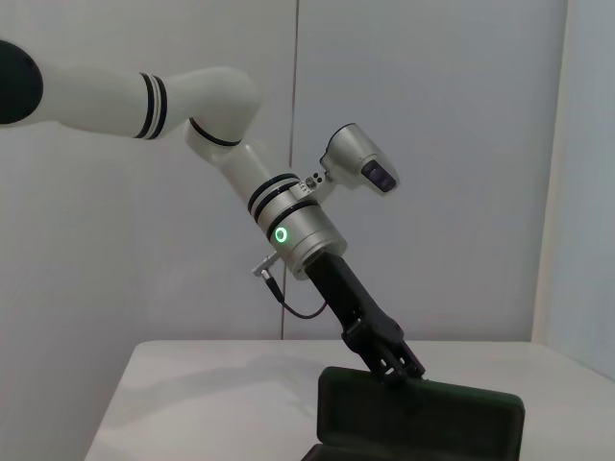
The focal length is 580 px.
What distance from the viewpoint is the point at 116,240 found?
681mm

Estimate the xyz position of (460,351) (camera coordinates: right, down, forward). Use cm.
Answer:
(18.5, 15.0, 73.8)

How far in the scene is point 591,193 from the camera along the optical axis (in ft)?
2.265

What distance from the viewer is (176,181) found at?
682 millimetres

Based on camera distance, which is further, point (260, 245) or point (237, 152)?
point (260, 245)

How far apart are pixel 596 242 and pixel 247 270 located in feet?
1.349

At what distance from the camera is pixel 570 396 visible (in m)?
0.614

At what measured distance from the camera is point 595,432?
536 millimetres

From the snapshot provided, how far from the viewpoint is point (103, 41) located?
0.643 m

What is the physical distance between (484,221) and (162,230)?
16.09 inches

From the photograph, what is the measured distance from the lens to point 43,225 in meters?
0.662

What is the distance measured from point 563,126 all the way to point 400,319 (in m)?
0.322

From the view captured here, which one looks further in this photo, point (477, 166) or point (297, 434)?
point (477, 166)

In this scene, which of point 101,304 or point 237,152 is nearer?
point 237,152

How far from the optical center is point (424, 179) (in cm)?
73.9

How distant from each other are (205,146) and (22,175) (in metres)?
0.286

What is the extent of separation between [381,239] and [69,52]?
421 mm

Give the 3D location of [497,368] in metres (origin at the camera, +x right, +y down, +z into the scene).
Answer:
(0.213, 0.159, 0.682)

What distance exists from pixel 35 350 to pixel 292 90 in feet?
1.400

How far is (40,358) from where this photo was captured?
0.686 meters

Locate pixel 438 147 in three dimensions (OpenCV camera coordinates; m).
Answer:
(0.157, -0.107, 0.735)
